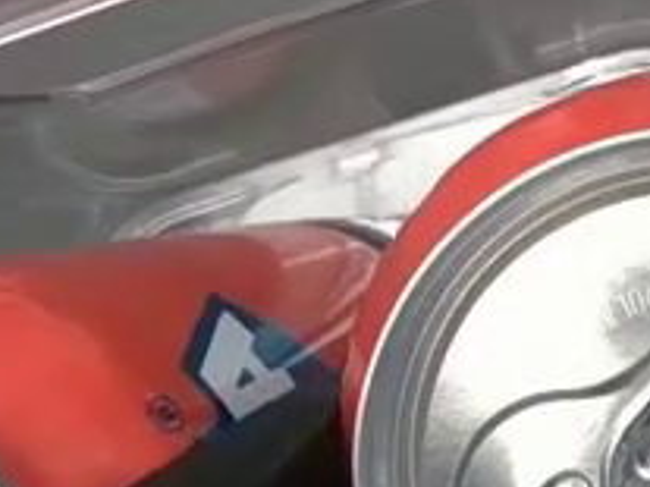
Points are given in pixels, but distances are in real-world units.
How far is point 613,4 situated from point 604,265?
131mm

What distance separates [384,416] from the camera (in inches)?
3.11

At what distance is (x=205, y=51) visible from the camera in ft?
0.700

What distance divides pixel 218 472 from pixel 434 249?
0.078ft

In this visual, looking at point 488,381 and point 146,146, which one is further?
point 146,146

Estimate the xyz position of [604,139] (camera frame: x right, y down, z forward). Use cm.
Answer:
(2.0, -0.8, 7.3)

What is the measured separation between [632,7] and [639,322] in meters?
0.133

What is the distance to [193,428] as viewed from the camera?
11.1cm

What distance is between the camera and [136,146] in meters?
0.220

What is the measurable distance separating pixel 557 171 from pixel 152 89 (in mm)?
154

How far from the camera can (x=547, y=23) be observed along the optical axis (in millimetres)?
195

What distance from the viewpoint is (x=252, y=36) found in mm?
211

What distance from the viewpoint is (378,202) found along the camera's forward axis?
20.2cm

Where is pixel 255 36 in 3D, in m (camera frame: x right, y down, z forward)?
(-0.013, -0.041, 0.210)

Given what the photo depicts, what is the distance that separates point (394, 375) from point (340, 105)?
133 mm

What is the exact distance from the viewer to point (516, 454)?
0.076 meters

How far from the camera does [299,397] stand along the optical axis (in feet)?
0.319

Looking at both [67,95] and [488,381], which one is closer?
[488,381]

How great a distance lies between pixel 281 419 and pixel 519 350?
2.5 cm

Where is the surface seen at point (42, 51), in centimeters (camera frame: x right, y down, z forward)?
(-5.4, -3.8, 22.2)
